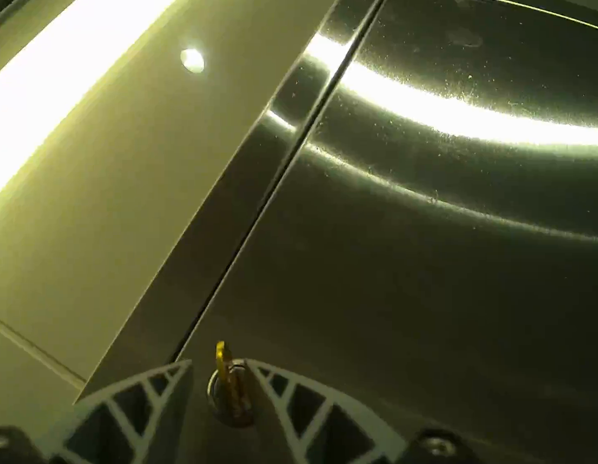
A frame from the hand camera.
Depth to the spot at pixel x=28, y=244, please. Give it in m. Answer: Around 0.176 m.
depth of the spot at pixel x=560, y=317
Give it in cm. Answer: 13.7 cm or so.
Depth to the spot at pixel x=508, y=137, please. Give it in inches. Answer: Roughly 7.1 in.
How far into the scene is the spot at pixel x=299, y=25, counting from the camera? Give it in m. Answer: It's roughly 0.245 m from the lens.
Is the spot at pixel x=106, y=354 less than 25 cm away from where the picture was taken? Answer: Yes
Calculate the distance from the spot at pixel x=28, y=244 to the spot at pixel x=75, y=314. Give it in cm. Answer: Best guess: 5.3 cm.
